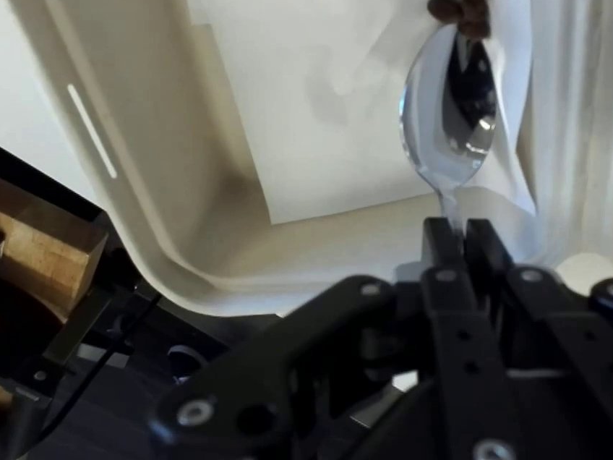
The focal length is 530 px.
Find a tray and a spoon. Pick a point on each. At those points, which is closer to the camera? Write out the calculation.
Tray: pixel (306, 239), depth ≈ 22.3 cm
Spoon: pixel (447, 131), depth ≈ 17.9 cm
Comparison: 17.9 < 22.3
Closer to the camera: spoon
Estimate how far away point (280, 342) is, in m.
0.102
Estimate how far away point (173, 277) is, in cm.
21.3
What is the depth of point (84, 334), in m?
0.442
